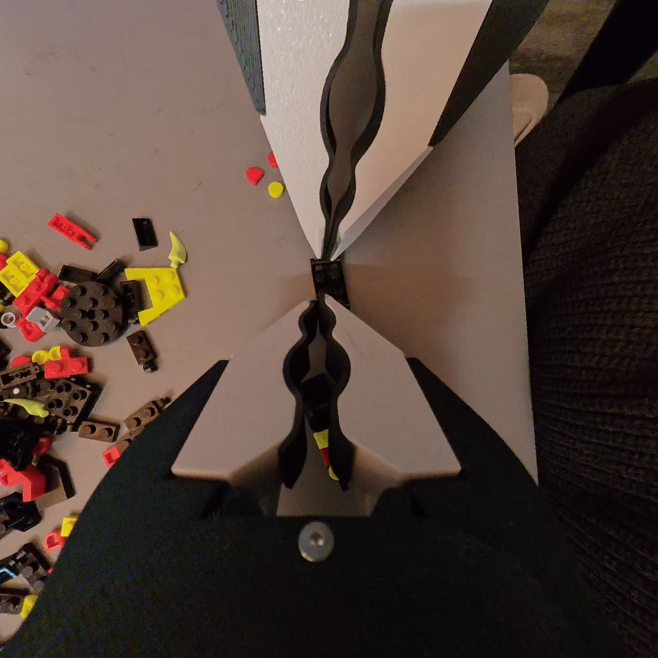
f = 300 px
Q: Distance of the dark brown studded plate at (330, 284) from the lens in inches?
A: Its depth is about 6.3 inches.
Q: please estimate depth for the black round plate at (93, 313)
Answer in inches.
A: Somewhere near 5.8 inches.
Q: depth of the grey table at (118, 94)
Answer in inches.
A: About 6.6 inches.
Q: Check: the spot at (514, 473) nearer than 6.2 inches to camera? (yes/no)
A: Yes.
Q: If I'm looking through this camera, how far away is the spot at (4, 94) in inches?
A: I'd estimate 6.5 inches.
